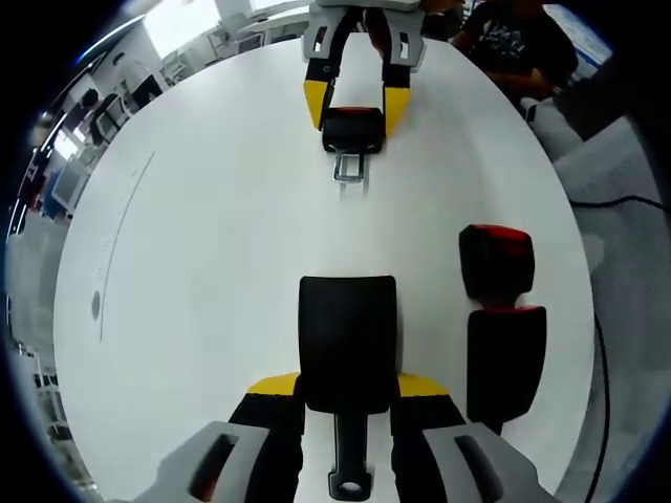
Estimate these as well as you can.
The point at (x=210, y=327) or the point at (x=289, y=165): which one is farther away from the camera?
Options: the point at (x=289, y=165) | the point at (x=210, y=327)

the point at (x=289, y=165)

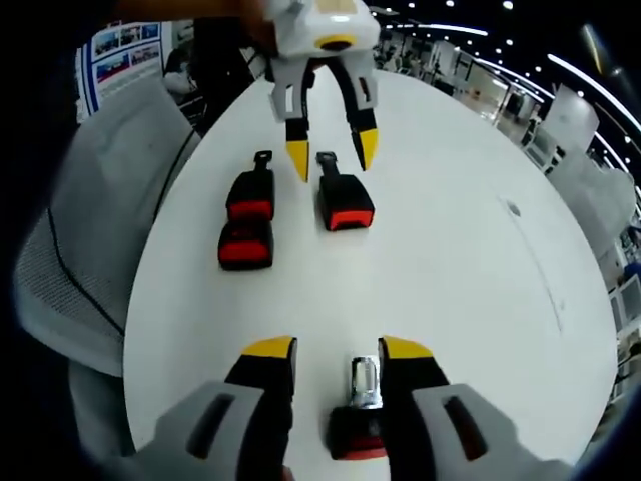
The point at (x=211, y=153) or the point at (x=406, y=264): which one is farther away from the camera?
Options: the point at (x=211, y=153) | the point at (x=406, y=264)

the point at (x=211, y=153)

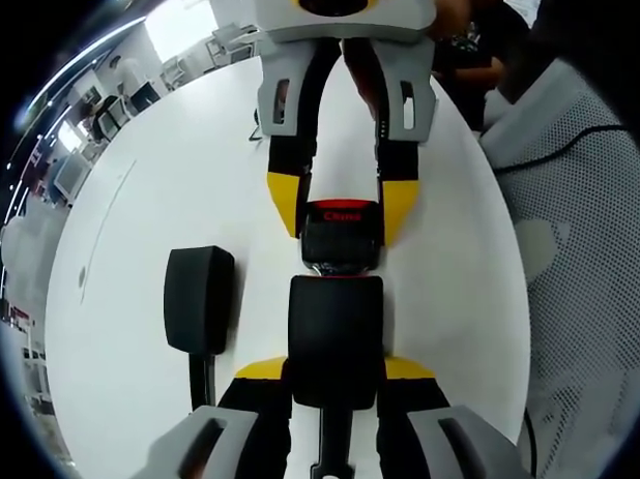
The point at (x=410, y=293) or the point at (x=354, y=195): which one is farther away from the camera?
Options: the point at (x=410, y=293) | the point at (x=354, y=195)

the point at (x=354, y=195)

